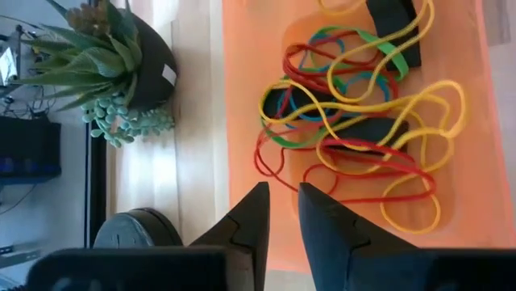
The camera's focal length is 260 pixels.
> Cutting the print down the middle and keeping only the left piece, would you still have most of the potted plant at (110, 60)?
yes
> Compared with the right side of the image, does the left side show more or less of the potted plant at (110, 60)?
more
